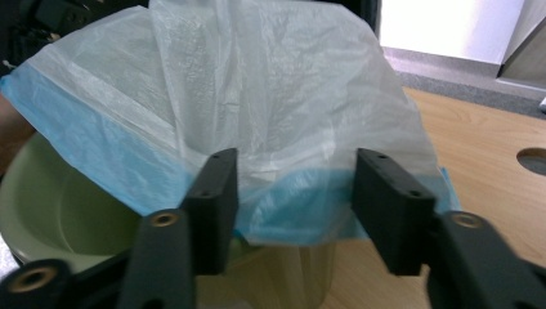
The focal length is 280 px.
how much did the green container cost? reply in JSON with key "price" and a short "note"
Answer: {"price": null, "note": "can't tell the price from a photo"}
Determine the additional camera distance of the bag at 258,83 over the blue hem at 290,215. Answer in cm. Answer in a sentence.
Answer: Taking the blue hem at 290,215 as the reference, the bag at 258,83 is farther away by 4.1 cm.
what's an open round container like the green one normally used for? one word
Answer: Holding
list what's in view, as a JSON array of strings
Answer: ["white and blue plastic sheet or bag", "green round container", "tan container", "black gripper fingers", "light wood surface with a round hole"]
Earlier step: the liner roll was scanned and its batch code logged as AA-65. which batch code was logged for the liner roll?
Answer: Batch code AA-65
